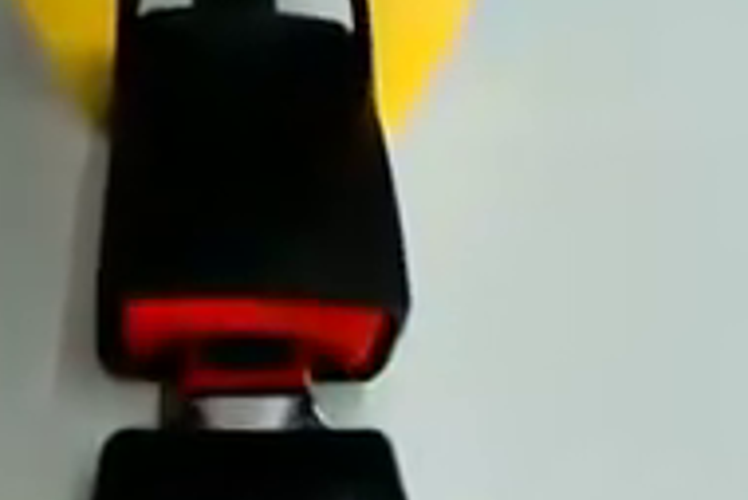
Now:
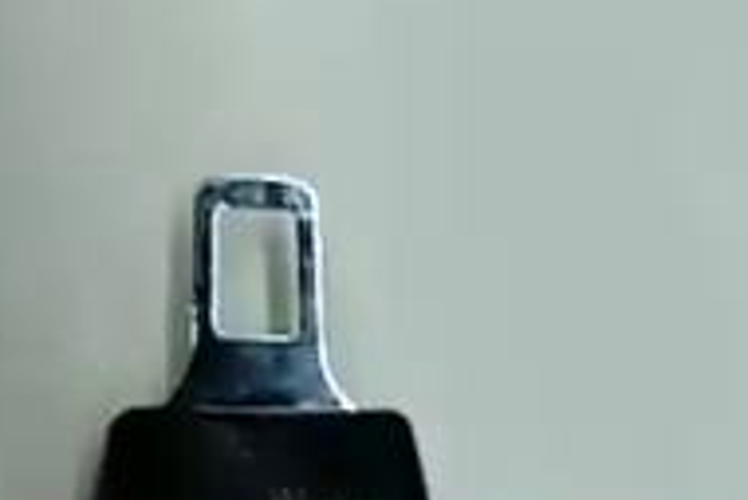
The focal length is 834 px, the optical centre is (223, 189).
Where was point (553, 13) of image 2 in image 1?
out of view
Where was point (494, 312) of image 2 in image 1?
out of view
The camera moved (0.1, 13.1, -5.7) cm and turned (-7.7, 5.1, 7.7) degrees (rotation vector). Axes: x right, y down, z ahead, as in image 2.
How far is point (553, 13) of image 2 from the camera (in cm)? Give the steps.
Match in image 1: out of view, so can't triangulate
Estimated depth: about 18.3 cm
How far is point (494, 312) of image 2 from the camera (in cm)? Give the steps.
Match in image 1: out of view, so can't triangulate
Estimated depth: about 15.0 cm
